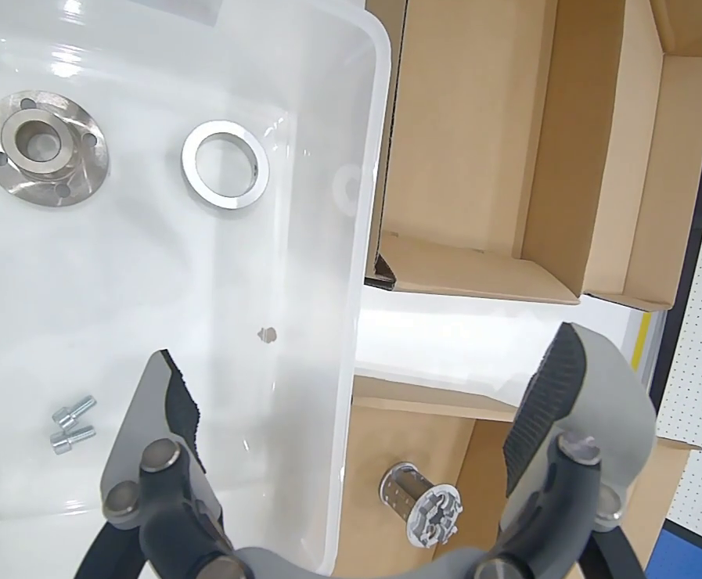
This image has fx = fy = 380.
How far is the point at [491, 84] from the point at [125, 537]?
A) 124.6 cm
B) 69.6 cm
C) 38.9 cm
D) 21.7 cm
C)

Please tell me the depth of the point at [230, 268] as seen from the camera.
A) 72.2 cm
B) 25.8 cm
C) 15.4 cm
D) 43.2 cm
B)

Of the point at [546, 385] and the point at [491, 84], which lies nearer to the camera?
A) the point at [491, 84]
B) the point at [546, 385]
B)

Does the point at [570, 422] lie farther from the camera than the point at [18, 353]?
A) No
B) Yes
A)

Which is the far one, the point at [235, 44] or the point at [125, 537]?
A) the point at [235, 44]
B) the point at [125, 537]
A)

